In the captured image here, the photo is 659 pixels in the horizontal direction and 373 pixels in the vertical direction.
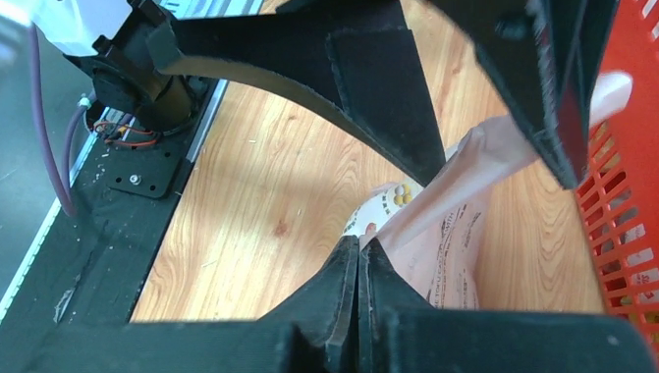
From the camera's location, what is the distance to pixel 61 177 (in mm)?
476

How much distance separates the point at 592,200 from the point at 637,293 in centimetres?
9.4

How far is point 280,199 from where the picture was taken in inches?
17.61

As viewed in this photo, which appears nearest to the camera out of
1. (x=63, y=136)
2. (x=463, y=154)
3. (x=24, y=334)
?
(x=463, y=154)

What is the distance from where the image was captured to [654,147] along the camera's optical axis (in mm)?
266

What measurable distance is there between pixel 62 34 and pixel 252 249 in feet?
0.784

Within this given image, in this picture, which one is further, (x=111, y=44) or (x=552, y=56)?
(x=111, y=44)

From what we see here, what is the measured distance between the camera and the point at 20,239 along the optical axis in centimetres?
45.4

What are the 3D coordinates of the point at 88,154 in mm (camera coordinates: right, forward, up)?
(-266, 484, 35)

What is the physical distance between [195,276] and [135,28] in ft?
0.755

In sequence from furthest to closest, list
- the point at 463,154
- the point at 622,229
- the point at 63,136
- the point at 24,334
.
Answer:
the point at 63,136, the point at 24,334, the point at 622,229, the point at 463,154

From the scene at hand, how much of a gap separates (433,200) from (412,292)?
0.057m

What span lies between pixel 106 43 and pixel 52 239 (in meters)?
0.224

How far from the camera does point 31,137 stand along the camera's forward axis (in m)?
0.501

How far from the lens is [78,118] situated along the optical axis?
1.646 ft

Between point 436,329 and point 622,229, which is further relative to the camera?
point 622,229

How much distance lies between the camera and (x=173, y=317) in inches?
16.19

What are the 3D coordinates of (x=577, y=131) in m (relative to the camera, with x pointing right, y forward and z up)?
(0.078, 0.128, 0.018)

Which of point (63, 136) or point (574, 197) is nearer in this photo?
point (574, 197)

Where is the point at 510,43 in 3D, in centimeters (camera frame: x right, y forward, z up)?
(4.0, 9.2, 3.2)

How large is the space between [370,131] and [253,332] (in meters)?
0.128

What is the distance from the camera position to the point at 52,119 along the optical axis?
50.9 cm

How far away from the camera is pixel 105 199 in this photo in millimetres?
461
